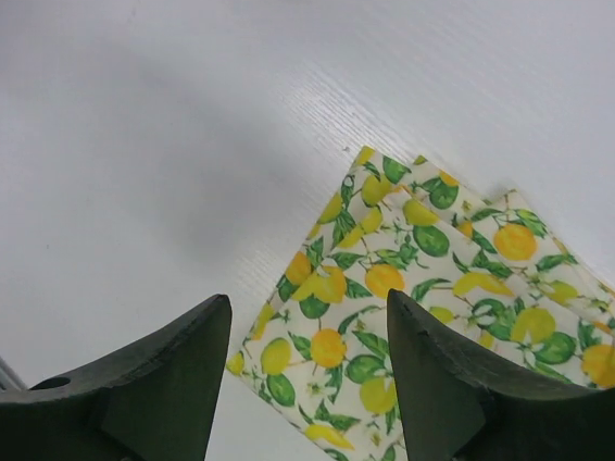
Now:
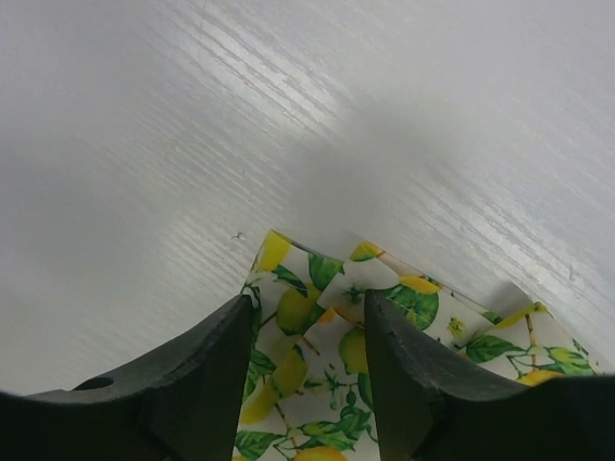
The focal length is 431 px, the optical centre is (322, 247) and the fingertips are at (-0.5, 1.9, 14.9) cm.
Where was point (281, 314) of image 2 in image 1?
[364, 191]
